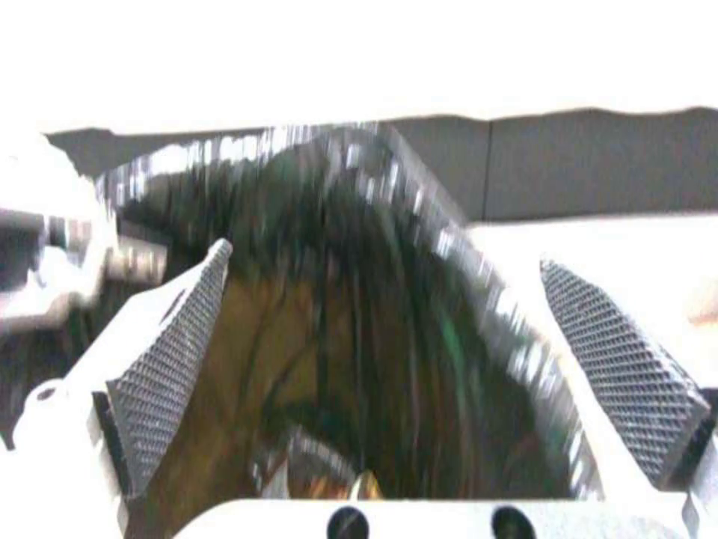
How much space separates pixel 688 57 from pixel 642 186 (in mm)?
149

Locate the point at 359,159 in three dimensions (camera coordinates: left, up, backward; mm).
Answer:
(0, 46, -196)

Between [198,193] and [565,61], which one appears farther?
[565,61]

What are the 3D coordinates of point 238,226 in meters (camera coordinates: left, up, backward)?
(0.067, 0.020, -0.205)

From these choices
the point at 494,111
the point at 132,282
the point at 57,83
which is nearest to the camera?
the point at 132,282

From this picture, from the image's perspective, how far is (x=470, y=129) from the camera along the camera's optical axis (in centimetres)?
52.8

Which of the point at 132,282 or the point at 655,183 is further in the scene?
the point at 655,183

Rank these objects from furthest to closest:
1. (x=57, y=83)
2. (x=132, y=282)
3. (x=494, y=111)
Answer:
(x=494, y=111), (x=57, y=83), (x=132, y=282)

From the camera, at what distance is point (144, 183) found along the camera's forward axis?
0.172 meters

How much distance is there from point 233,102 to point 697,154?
2.322 feet

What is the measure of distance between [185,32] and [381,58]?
22.8cm

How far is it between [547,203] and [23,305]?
24.42 inches

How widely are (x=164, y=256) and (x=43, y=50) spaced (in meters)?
0.358

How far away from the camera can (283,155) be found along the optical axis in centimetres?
18.9

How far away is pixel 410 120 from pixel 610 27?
0.272m

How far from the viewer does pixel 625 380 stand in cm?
8.9

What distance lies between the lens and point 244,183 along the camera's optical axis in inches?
7.55

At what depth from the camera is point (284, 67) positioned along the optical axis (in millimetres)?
436

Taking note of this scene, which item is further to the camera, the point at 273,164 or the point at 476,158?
the point at 476,158

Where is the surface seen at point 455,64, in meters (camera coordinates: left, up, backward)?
(-0.125, 0.202, -0.467)

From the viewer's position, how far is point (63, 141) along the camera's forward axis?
454 millimetres

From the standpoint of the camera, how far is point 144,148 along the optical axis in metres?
0.481

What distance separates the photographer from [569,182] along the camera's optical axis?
570mm
